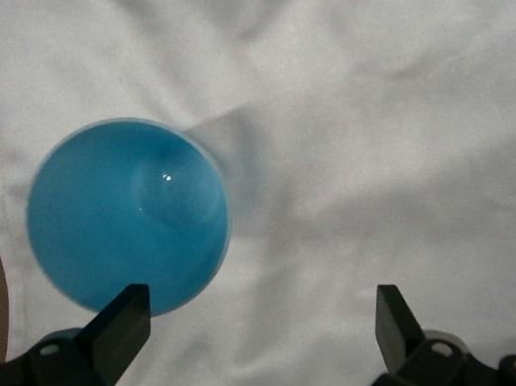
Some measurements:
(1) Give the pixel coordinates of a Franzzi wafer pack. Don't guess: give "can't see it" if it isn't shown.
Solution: can't see it
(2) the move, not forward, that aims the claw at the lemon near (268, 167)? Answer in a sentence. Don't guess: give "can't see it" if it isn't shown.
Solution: can't see it
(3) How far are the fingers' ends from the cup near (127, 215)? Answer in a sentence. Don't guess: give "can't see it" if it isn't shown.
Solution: The gap from the gripper tips to the cup near (127, 215) is around 0.094 metres.
